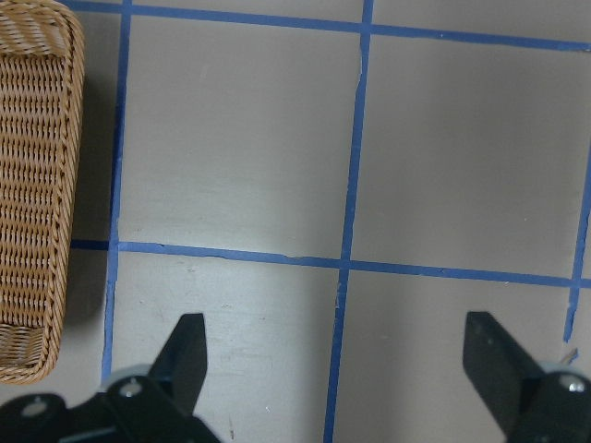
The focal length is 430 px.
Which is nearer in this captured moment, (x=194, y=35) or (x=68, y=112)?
(x=68, y=112)

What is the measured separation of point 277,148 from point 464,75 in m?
0.210

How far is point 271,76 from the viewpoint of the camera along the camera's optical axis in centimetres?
44.7

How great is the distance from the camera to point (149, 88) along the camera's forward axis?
448mm

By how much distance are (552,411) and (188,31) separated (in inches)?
18.10

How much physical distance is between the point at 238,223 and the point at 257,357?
143mm

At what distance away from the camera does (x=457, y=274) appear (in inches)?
17.69

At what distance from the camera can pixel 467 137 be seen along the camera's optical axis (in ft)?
1.467

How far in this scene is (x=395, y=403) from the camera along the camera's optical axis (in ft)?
1.488

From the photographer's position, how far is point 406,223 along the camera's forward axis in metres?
0.449

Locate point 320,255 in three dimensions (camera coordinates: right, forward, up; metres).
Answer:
(0.024, 0.451, -0.034)

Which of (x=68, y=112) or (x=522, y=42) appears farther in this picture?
(x=522, y=42)

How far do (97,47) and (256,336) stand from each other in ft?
1.135

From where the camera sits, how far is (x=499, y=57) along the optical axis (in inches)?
17.54

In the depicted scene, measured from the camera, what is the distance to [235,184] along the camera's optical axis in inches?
17.73

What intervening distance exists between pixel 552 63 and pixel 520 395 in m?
0.453

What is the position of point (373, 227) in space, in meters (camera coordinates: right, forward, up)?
(0.079, 0.450, -0.005)

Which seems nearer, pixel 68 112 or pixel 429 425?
pixel 68 112

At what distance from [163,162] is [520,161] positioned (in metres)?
0.373

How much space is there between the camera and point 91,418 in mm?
95

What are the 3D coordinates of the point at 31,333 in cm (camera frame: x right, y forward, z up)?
(-27.3, 43.8, -11.3)
